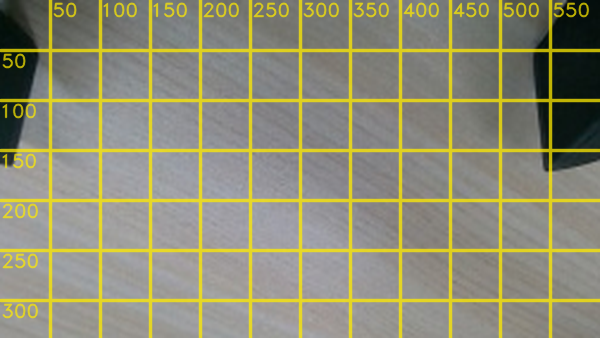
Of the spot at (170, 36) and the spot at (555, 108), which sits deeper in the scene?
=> The spot at (170, 36), I'd say.
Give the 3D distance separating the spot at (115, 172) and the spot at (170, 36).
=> It's about 3.2 centimeters.
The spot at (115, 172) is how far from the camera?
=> Close to 11.3 centimeters.
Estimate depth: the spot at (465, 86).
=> 10.0 centimeters.
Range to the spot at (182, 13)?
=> Close to 9.9 centimeters.
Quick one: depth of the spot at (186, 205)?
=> 11.5 centimeters from the camera.
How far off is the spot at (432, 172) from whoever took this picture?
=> Around 10.7 centimeters.
